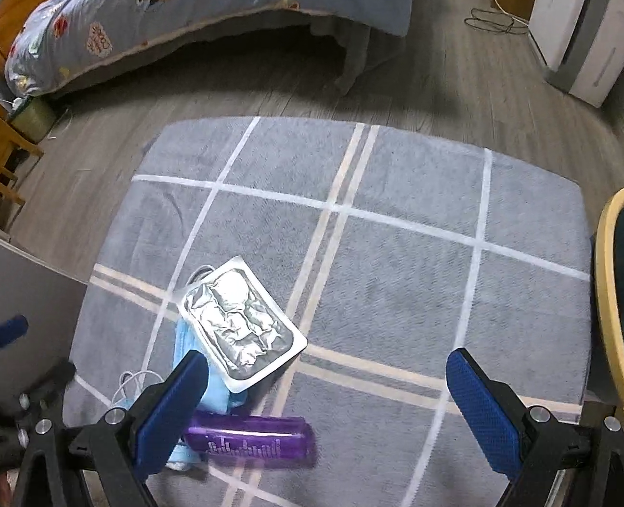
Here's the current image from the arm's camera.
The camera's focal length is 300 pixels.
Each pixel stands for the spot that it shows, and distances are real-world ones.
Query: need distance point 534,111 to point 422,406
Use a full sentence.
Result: The Euclidean distance from point 534,111 to point 422,406 measures 78.2 centimeters.
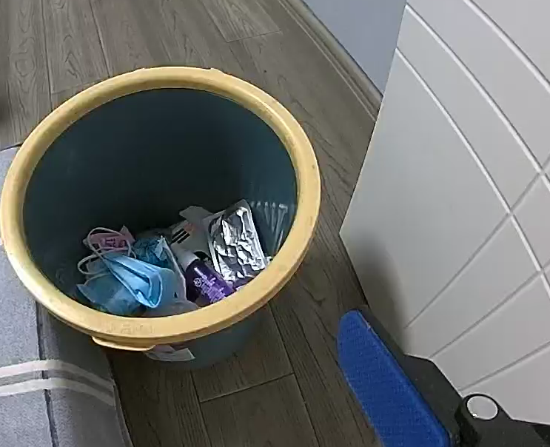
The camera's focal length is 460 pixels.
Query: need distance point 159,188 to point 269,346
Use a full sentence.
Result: The Euclidean distance from point 159,188 to point 269,346 measures 23.4 centimeters.
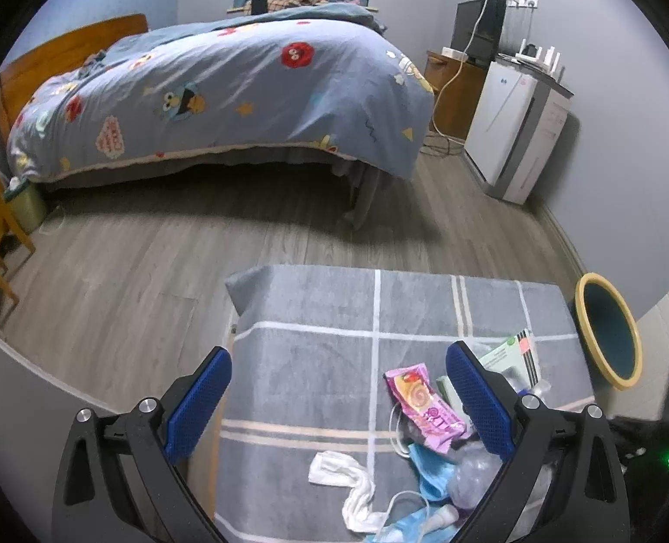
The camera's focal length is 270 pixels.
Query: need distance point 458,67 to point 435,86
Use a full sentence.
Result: The Euclidean distance from point 458,67 to point 435,86 measures 21.4 centimeters.
